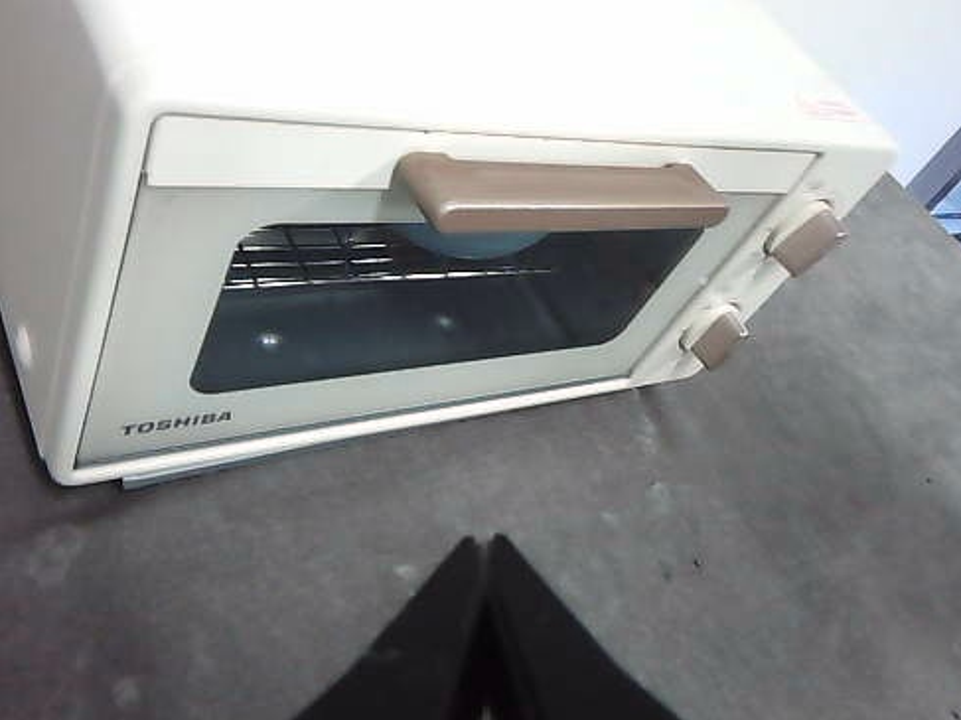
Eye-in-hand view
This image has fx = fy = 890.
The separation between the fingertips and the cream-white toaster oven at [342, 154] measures 169mm.
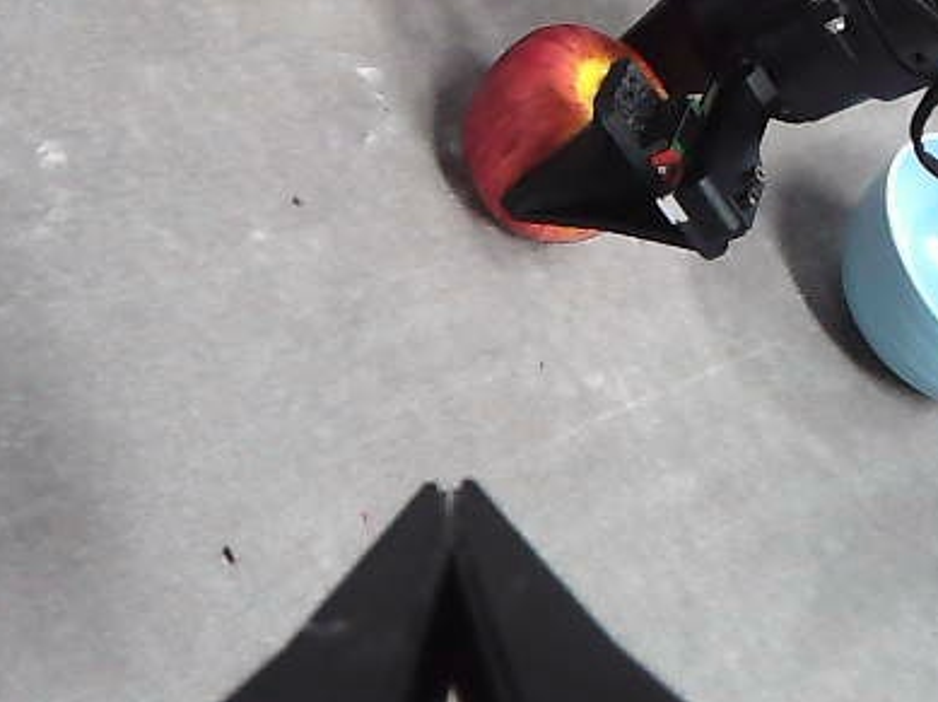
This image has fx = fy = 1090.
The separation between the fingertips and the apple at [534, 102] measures 264mm.
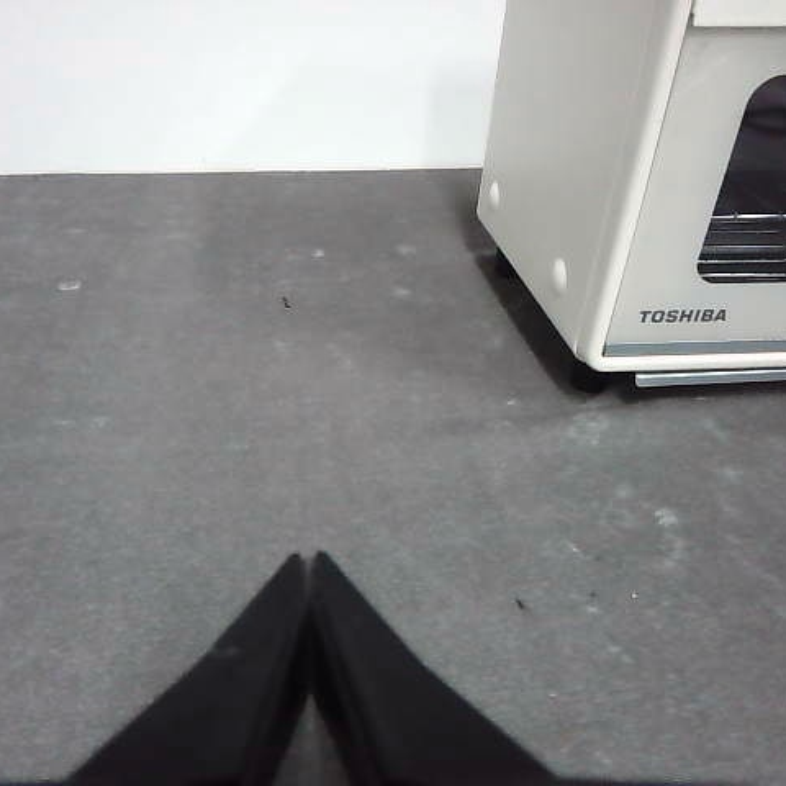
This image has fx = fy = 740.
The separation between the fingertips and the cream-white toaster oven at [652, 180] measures 263mm.
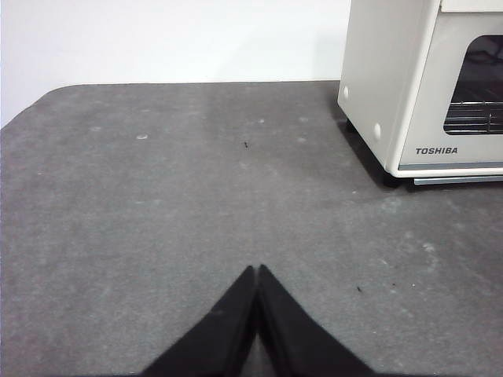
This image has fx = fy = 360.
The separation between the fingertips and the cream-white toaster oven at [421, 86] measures 262mm.
